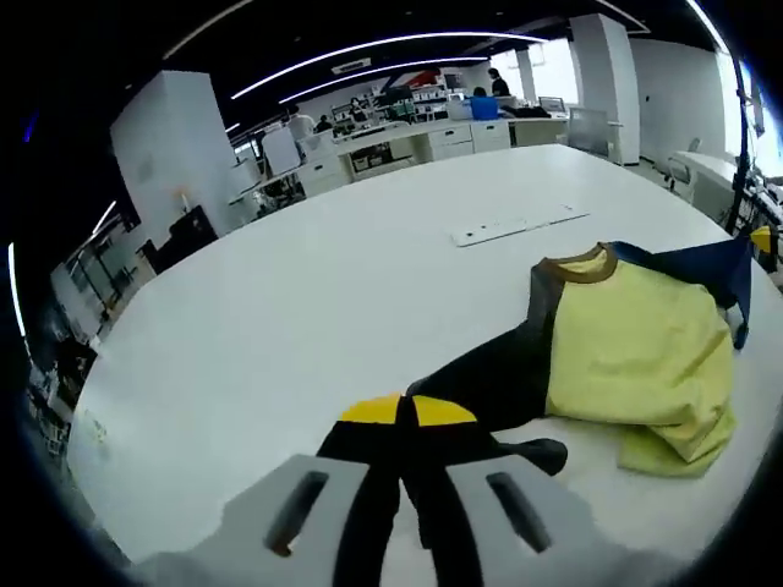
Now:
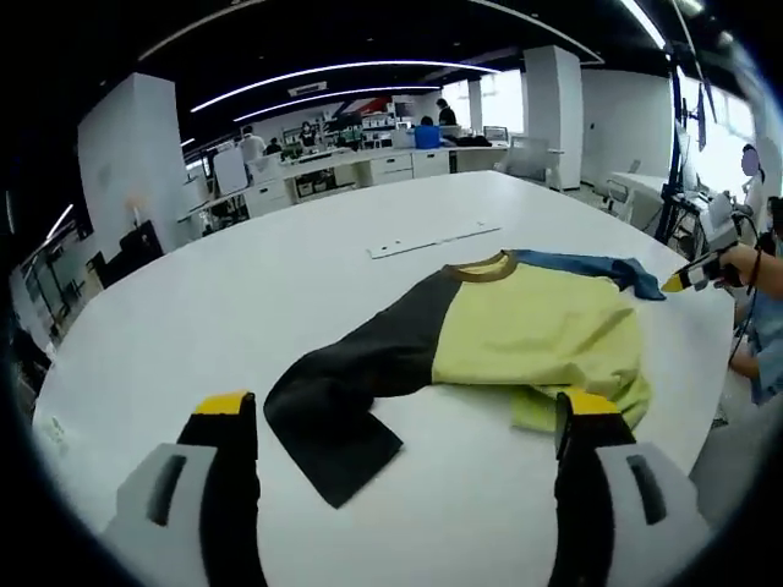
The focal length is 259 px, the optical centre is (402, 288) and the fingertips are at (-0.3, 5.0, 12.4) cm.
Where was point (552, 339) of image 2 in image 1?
[657, 360]
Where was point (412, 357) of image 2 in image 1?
[525, 377]
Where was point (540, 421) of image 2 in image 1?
[642, 458]
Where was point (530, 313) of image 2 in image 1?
[637, 326]
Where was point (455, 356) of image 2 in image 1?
[566, 377]
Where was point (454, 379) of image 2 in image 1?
[566, 406]
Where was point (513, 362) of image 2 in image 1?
[621, 388]
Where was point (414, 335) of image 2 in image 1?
[524, 350]
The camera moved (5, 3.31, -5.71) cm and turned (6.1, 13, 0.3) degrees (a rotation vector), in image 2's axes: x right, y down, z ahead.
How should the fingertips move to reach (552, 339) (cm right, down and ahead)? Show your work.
In image 1: (657, 360)
Lens distortion: too large to triangulate
Depth by eye ≈ 26.7 cm
Right of the camera ≈ 17.8 cm
Down from the camera ≈ 6.1 cm
Offset = (right, down, depth) - fingertips = (17.8, 6.1, 26.7) - (-0.3, 5.0, 12.4) = (18.1, 1.1, 14.3) cm
Between the fingers? no
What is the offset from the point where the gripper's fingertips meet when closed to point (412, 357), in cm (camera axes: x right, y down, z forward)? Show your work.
In image 1: (525, 377)
Lens distortion: too large to triangulate
Depth by eye ≈ 26.9 cm
Right of the camera ≈ 1.1 cm
Down from the camera ≈ 7.4 cm
Offset = (right, down, depth) - fingertips = (1.1, 7.4, 26.9) - (-0.3, 5.0, 12.4) = (1.4, 2.4, 14.5) cm
Between the fingers? no
